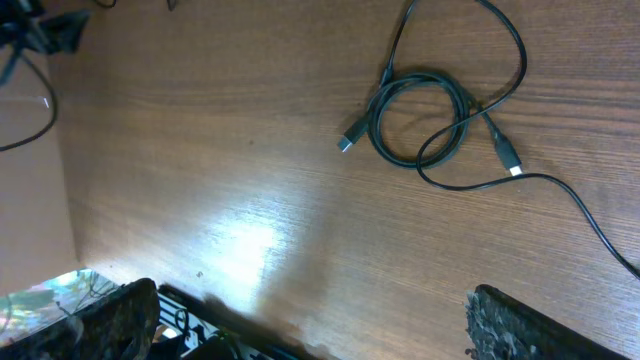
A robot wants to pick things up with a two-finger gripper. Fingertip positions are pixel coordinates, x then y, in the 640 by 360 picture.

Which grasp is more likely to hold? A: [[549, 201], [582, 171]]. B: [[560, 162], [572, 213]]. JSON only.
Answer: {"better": "A", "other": "slips"}

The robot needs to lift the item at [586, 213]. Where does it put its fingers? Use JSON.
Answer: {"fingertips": [[551, 201], [583, 175]]}

